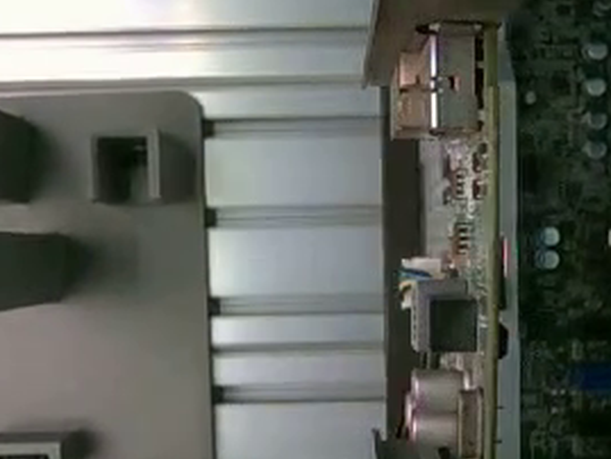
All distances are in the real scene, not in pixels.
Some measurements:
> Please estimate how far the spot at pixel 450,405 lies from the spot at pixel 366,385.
25.5 cm.
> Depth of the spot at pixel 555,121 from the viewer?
37.4 cm.
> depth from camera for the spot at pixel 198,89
40.7 cm.
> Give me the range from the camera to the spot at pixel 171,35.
40.8 cm.
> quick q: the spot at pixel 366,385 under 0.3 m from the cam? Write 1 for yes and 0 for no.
0
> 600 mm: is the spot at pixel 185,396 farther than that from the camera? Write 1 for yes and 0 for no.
0
